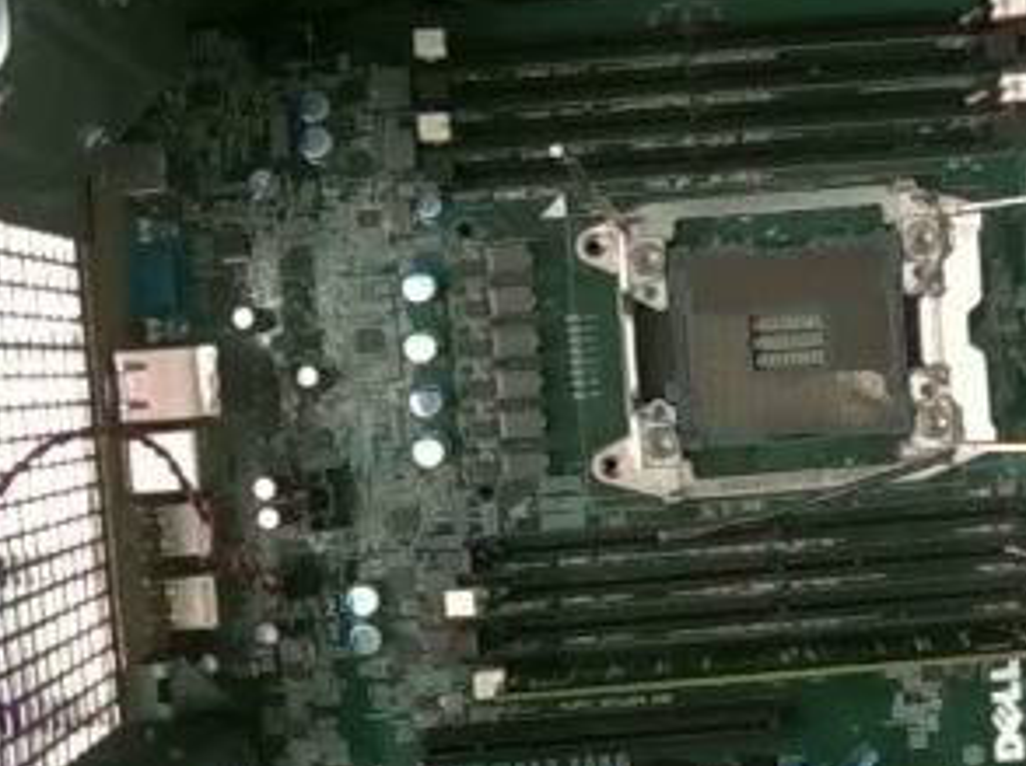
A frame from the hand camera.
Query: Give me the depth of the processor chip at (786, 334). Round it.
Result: 35 cm
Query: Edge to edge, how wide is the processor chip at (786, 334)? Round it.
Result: 6 cm
